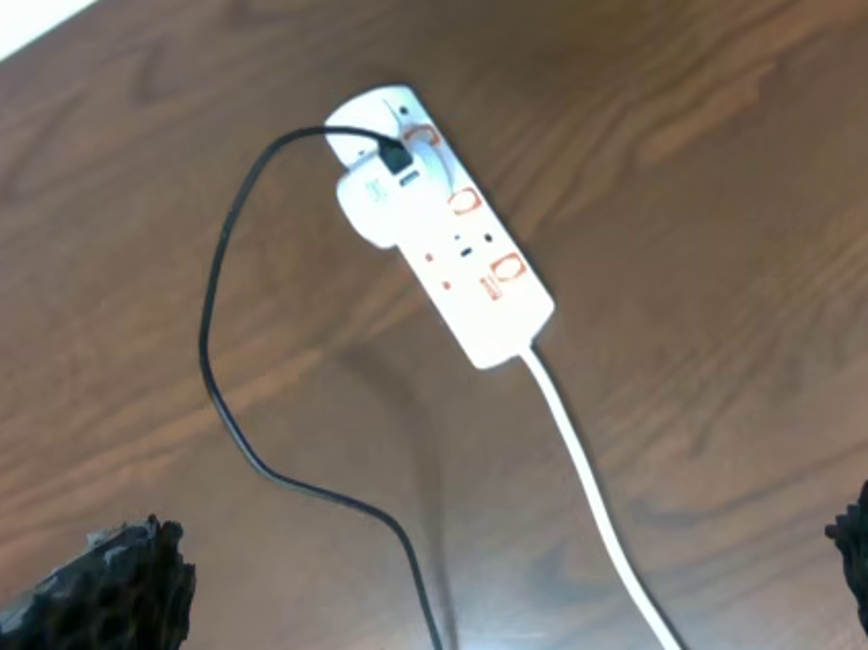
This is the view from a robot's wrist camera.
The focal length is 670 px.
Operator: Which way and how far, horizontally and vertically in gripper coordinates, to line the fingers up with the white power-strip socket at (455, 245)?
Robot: 2.4 centimetres left, 6.8 centimetres down
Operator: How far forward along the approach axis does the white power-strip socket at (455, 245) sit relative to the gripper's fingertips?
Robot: 34.3 centimetres
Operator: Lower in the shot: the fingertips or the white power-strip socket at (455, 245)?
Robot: the fingertips
